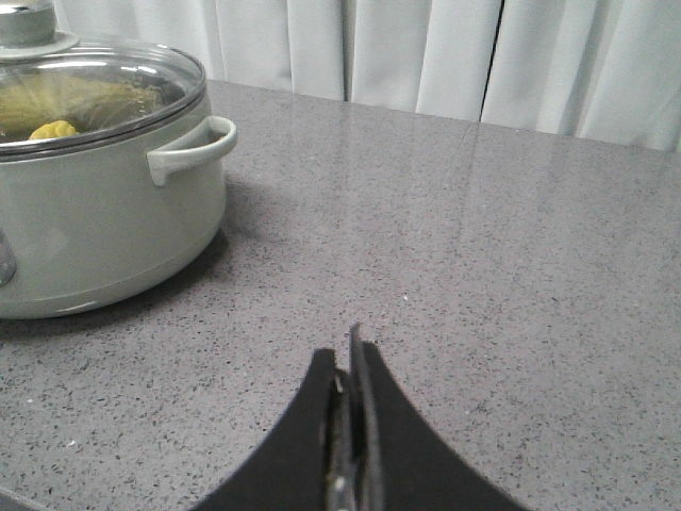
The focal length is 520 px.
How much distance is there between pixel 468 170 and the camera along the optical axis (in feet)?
2.003

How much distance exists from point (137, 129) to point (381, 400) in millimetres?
292

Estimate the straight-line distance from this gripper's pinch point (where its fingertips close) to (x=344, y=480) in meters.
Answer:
0.022

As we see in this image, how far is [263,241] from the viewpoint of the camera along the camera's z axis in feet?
1.562

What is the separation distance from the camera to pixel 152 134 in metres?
0.337

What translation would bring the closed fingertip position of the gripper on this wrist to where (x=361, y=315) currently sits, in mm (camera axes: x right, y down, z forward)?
(15, 23, 282)

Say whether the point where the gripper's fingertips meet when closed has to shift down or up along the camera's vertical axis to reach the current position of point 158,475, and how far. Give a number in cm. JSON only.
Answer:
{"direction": "down", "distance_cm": 9.4}

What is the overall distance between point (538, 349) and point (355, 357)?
306 millimetres

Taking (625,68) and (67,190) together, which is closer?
(67,190)

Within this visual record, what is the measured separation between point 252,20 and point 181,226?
50.2 centimetres

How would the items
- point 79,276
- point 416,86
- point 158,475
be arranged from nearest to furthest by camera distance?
1. point 158,475
2. point 79,276
3. point 416,86

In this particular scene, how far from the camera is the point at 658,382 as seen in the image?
1.162 feet

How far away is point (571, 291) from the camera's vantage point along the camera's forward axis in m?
0.431

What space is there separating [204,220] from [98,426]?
164 millimetres

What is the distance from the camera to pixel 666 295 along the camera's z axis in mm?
432

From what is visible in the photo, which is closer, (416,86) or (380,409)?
(380,409)

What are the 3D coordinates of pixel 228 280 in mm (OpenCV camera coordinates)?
(-89, 30, 428)

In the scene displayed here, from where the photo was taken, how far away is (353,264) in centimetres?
45.2

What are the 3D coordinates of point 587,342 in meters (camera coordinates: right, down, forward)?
(0.182, 0.072, 0.384)

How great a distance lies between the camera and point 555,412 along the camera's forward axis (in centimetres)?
33.1

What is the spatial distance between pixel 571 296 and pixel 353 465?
373mm

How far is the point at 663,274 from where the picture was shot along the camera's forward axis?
455 mm

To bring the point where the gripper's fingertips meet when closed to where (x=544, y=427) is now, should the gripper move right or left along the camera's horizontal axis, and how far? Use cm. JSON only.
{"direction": "right", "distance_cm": 12.3}

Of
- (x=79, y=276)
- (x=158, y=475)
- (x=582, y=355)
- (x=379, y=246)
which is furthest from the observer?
(x=379, y=246)

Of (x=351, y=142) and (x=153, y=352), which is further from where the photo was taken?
(x=351, y=142)

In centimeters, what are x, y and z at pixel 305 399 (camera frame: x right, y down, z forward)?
(-0.5, 2.7, 8.9)

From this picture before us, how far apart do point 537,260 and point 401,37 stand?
0.402 meters
